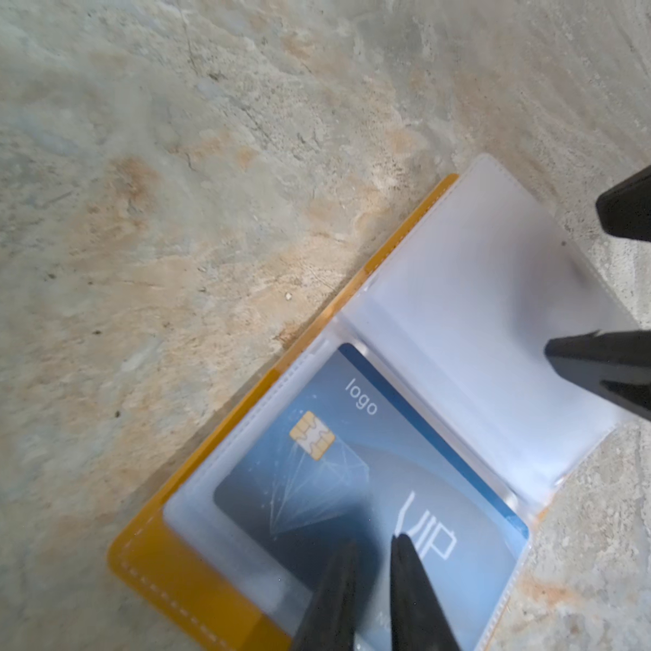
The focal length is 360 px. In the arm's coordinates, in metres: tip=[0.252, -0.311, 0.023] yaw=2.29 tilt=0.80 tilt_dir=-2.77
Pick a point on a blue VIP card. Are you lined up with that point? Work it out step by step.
Blue VIP card: pixel (349, 471)
Spot straight below the gripper: (360, 550)
Offset right in the picture ≈ -0.003 m
Offset up in the picture ≈ 0.020 m
Picture right, in the arm's axes = (cos(yaw), sin(yaw)) = (cos(2.29), sin(2.29)) = (-0.659, 0.752)
Picture up, in the arm's axes = (-sin(yaw), cos(yaw)) = (-0.752, -0.659)
Move = offset right × picture right + offset up × picture up = -0.003 × (-0.659, 0.752) + 0.020 × (-0.752, -0.659) = (-0.013, -0.015) m
Goal = tip + move = (0.252, -0.311) + (-0.013, -0.015) = (0.239, -0.326) m
Distance to move = √((-0.013)² + (-0.015)²) = 0.01985 m
Lined up (within 0.02 m)? 0.01985 < 0.02, so yes
